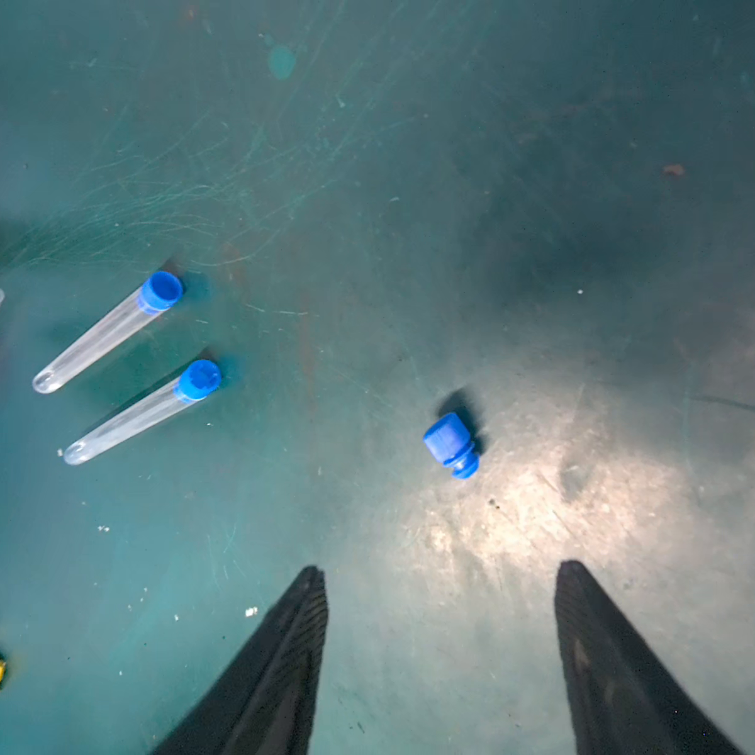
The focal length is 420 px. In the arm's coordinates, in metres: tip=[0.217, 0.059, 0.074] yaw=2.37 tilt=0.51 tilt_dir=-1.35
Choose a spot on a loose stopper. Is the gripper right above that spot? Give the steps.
Loose stopper: pixel (452, 445)
Spot straight below the gripper: (512, 466)
Error right in the picture: about -0.018 m
Error up in the picture: about 0.009 m
Picture right, in the arm's axes = (cos(yaw), sin(yaw)) = (cos(2.37), sin(2.37)) = (-0.717, 0.697)
Picture up, in the arm's axes = (-sin(yaw), cos(yaw)) = (-0.697, -0.717)
Move = error right * picture right + error up * picture up = -0.018 * (-0.717, 0.697) + 0.009 * (-0.697, -0.717) = (0.007, -0.019) m
Target = tip + move = (0.217, 0.059) + (0.007, -0.019) = (0.224, 0.040) m
Length of the move = sqrt(0.007^2 + (-0.019)^2) = 0.02025 m
Lined up (within 0.02 m)? 0.02025 >= 0.02, so no
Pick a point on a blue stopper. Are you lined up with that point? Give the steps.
Blue stopper: pixel (162, 292)
Spot straight below the gripper: (512, 466)
Error right in the picture: about -0.175 m
Error up in the picture: about 0.055 m
Picture right, in the arm's axes = (cos(yaw), sin(yaw)) = (cos(2.37), sin(2.37)) = (-0.717, 0.697)
Picture up, in the arm's axes = (-sin(yaw), cos(yaw)) = (-0.697, -0.717)
Move = error right * picture right + error up * picture up = -0.175 * (-0.717, 0.697) + 0.055 * (-0.697, -0.717) = (0.087, -0.161) m
Target = tip + move = (0.217, 0.059) + (0.087, -0.161) = (0.304, -0.102) m
Length of the move = sqrt(0.087^2 + (-0.161)^2) = 0.183 m
Lined up (within 0.02 m)? 0.183 >= 0.02, so no
